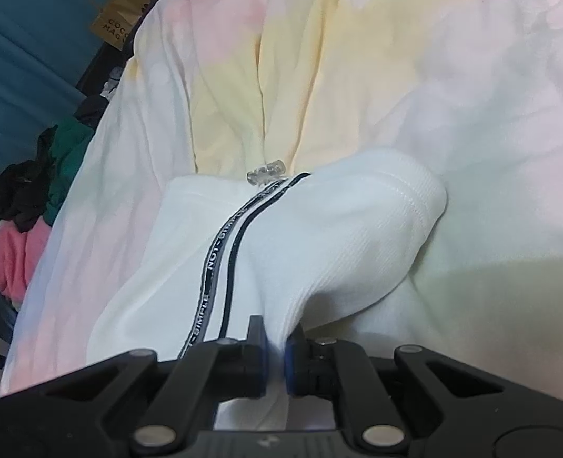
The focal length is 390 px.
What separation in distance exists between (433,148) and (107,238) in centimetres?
33.4

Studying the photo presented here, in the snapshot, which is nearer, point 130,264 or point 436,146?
point 436,146

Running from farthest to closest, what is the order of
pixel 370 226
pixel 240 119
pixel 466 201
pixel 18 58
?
pixel 18 58, pixel 240 119, pixel 466 201, pixel 370 226

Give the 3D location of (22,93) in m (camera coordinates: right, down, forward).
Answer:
(-1.043, -0.554, 1.272)

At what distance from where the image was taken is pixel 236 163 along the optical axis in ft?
0.957

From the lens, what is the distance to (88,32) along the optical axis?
4.616 feet

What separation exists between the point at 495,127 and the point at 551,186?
0.146ft

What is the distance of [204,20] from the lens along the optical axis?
17.29 inches

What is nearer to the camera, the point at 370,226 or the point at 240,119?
the point at 370,226

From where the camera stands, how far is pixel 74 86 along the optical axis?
1.408 metres

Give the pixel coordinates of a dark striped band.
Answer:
[212,259]

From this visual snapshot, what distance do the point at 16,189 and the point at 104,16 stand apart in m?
0.715

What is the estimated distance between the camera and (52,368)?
0.357m

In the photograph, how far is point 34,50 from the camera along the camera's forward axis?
126.5cm

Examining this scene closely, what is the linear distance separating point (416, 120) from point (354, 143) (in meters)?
0.041

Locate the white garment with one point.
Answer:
(317, 241)

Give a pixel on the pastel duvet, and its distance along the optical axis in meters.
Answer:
[501, 115], 0.169 meters

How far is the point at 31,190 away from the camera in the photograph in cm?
107.5

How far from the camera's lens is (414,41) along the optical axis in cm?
22.7

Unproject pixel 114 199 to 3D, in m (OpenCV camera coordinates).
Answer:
(-0.186, -0.034, 0.413)
